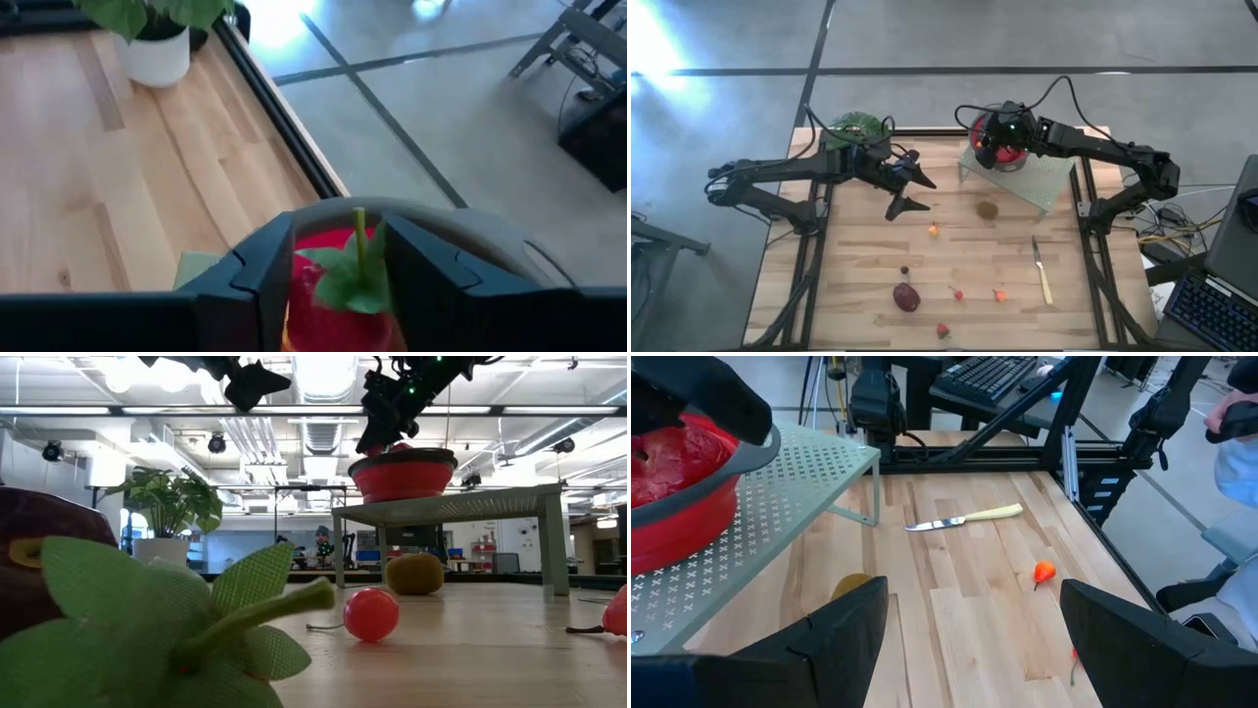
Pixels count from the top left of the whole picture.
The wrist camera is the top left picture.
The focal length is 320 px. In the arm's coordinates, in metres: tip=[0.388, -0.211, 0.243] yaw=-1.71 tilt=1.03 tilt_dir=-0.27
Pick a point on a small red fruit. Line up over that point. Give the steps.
Small red fruit: pixel (312, 287)
Where the gripper would land: (270, 348)
Offset right in the image ≈ -0.010 m, ignoring height (the point only appears right of the landing spot because of the viewpoint)
Offset up in the image ≈ -0.020 m, ignoring height (the point only appears above the landing spot because of the viewpoint)
Image right, in the arm's axes = (cos(yaw), sin(yaw)) = (cos(-1.71), sin(-1.71)) = (-0.139, -0.990)
Image up, in the arm's axes = (-sin(yaw), cos(yaw)) = (0.990, -0.139)
Move = offset right × image right + offset up × image up = -0.010 × (-0.139, -0.990) + (-0.020) × (0.990, -0.139) = (-0.018, 0.013) m
New position = tip + move = (0.388, -0.211) + (-0.018, 0.013) = (0.370, -0.198) m
Distance to move = √((-0.018)² + 0.013²) = 0.022 m
Already lined up (within 0.02 m)? 0.022 ≥ 0.02, so no
